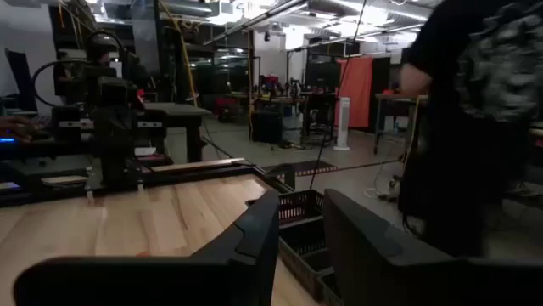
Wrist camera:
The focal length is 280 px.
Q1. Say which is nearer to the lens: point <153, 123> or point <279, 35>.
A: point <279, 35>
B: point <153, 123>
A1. B: point <153, 123>

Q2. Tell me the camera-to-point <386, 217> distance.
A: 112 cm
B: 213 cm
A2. B: 213 cm

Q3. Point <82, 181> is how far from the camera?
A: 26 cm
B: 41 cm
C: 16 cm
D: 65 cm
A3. D: 65 cm

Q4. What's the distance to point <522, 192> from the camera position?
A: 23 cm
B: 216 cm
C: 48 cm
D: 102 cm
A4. B: 216 cm

